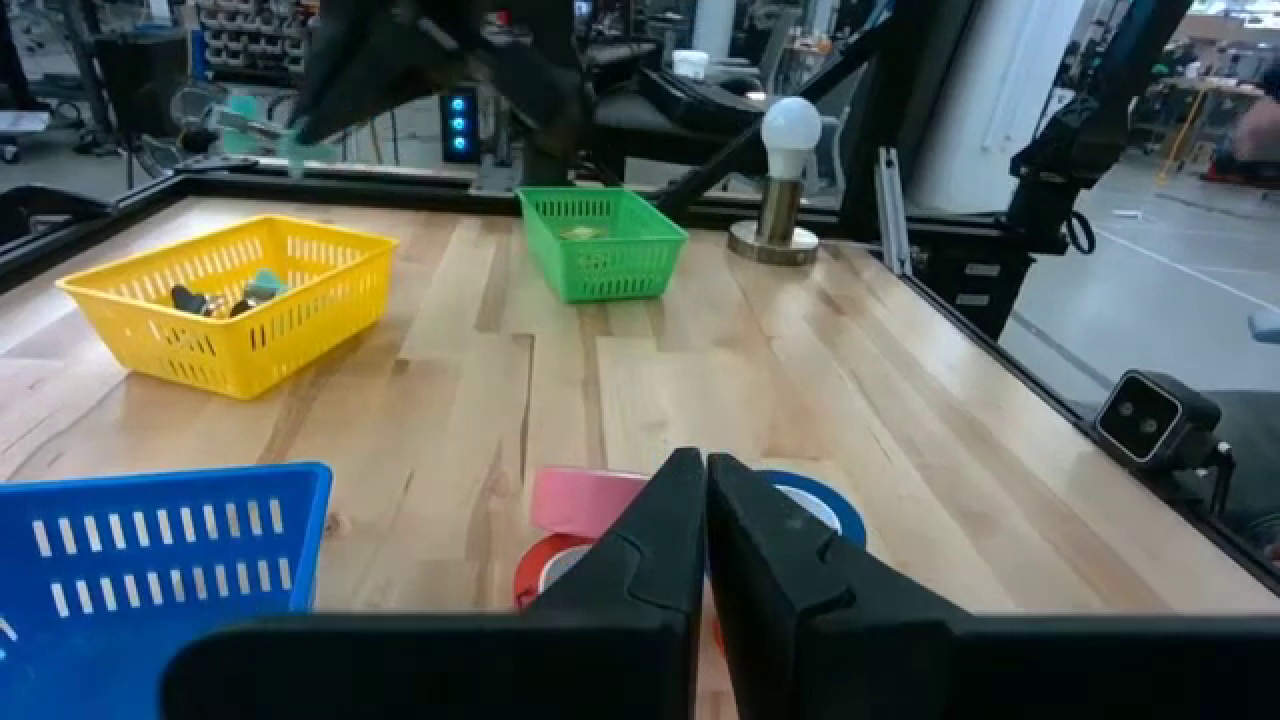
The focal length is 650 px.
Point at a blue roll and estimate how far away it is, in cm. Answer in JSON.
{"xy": [833, 501], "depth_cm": 25.8}
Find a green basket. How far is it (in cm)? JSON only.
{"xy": [615, 267], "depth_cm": 53.1}
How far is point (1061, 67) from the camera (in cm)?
315.4
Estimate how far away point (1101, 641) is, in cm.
3.5
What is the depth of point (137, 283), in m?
0.391
